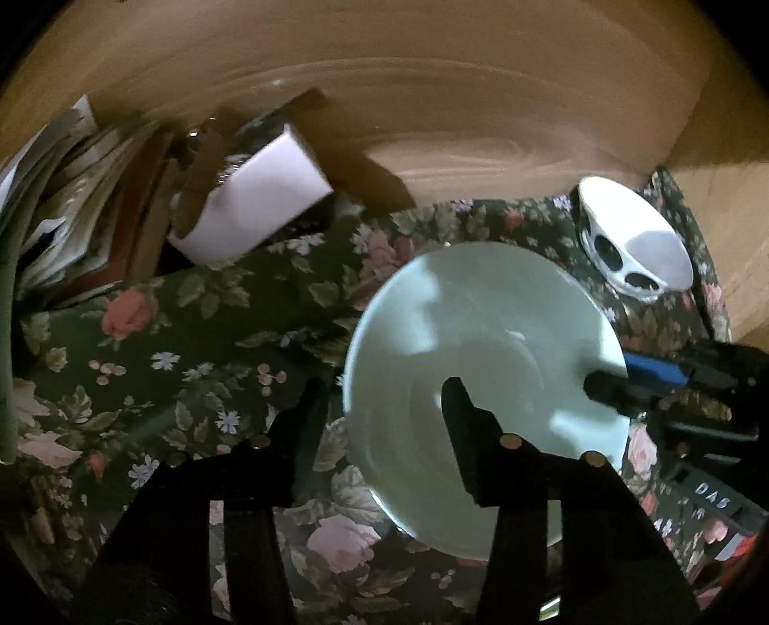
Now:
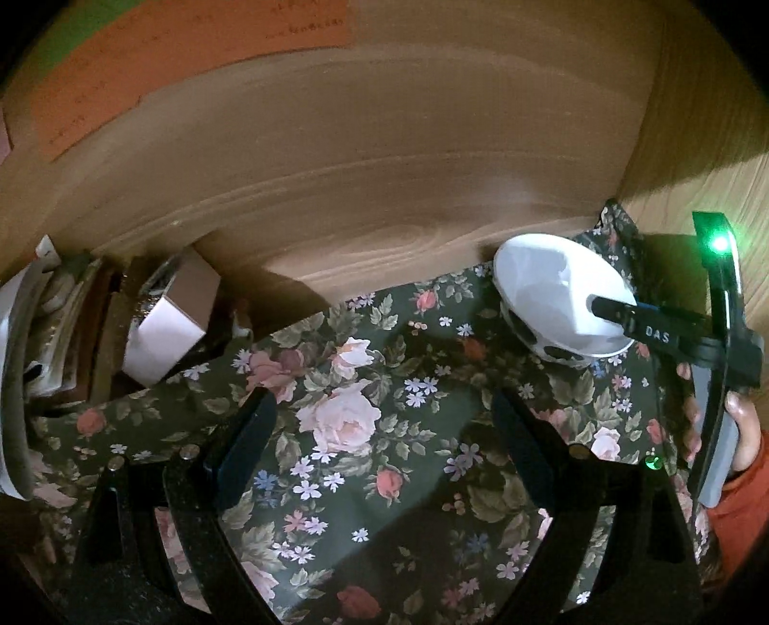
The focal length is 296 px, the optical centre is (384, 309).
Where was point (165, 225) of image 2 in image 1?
[261, 83]
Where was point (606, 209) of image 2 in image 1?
[656, 174]
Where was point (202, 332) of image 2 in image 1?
[327, 190]
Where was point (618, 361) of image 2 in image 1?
[671, 307]
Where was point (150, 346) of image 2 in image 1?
[241, 206]
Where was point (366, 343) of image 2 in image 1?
hidden
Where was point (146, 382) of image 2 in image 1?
[212, 267]
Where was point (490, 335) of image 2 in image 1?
[572, 261]
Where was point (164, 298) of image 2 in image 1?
[287, 135]
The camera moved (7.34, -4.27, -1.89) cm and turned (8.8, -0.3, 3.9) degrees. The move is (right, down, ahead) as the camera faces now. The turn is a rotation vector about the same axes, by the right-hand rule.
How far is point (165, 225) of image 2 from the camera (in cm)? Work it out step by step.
Match in image 1: (261, 83)
Lens distortion: too large to triangulate
Estimated depth ≈ 15.2 cm
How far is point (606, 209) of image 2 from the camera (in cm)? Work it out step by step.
Match in image 1: (656, 174)
Lens distortion: too large to triangulate
Estimated depth ≈ 27.2 cm
